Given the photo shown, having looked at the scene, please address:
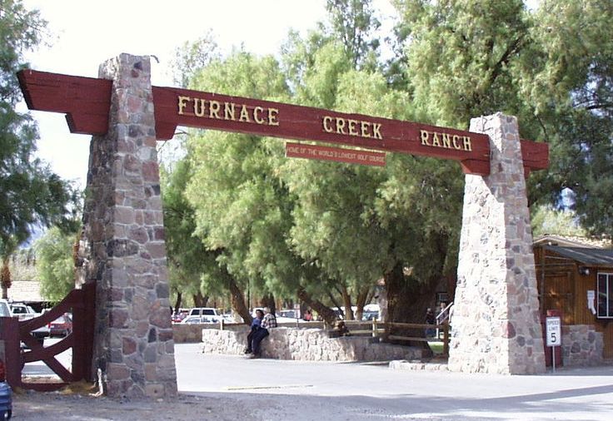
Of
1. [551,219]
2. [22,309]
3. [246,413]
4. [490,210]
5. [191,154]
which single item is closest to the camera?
[246,413]

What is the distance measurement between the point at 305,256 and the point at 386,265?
2563mm

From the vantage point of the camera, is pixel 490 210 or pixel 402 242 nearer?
pixel 490 210

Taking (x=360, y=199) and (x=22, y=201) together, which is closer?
(x=22, y=201)

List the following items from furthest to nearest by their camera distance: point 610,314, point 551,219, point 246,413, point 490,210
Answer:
point 551,219 → point 610,314 → point 490,210 → point 246,413

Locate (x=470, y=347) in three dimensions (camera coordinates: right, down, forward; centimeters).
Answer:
(376, 315, 1947)

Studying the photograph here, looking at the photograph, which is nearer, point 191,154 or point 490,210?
point 490,210

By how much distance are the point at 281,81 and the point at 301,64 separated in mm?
1195

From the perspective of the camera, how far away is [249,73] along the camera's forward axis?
29031mm

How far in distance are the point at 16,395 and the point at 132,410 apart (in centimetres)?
224

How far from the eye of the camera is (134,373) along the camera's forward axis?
13.6 m

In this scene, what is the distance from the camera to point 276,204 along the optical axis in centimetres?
2648

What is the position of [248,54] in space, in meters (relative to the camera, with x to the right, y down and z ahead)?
(-2.07, -5.59, 30.31)

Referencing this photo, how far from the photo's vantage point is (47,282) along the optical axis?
57000mm

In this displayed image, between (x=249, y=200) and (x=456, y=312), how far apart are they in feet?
28.4

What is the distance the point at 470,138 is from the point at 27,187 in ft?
33.2

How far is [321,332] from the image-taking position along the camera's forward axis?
2583 centimetres

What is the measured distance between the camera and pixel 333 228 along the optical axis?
23281 millimetres

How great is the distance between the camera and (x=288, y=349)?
26.4 meters

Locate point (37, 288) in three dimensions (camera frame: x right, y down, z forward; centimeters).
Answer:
(-2472, 715, 7775)

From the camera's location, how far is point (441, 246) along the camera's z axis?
80.4ft

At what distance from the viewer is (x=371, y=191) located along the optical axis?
76.2 feet

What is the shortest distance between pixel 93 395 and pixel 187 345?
2173 centimetres
